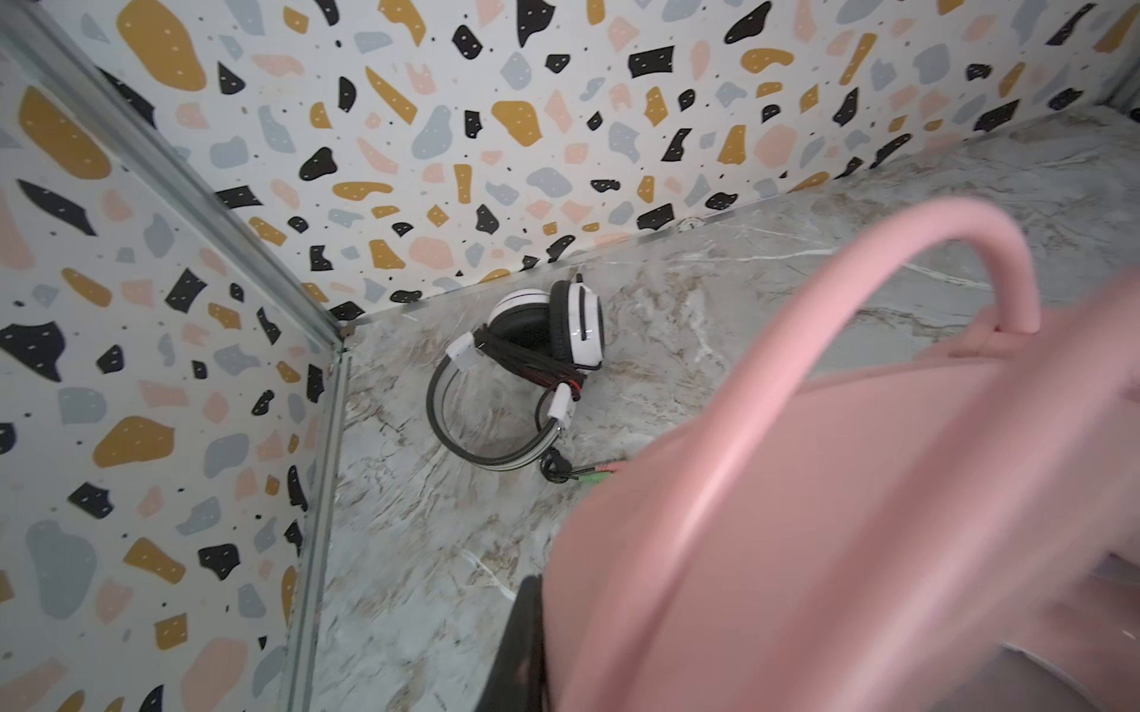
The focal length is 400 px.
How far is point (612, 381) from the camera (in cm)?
47.5
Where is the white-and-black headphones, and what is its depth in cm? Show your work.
Pixel: (540, 334)
Opposite edges: (448, 345), (582, 387)
Apparent span = √((582 − 448)² + (387 − 345)²) = 140 px
Physical span ≈ 15.7 cm
Depth = focal length × physical span ÷ apparent span = 400 × 15.7 ÷ 140 = 44.9 cm
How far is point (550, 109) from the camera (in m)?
0.461
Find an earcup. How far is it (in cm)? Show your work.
Pixel: (560, 292)
Opposite edges: (558, 281), (562, 361)
Apparent span = √((562 − 558)² + (361 − 281)²) = 80 px
Physical span ≈ 8.1 cm
Depth = focal length × physical span ÷ apparent span = 400 × 8.1 ÷ 80 = 40.5 cm
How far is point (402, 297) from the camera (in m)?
0.622
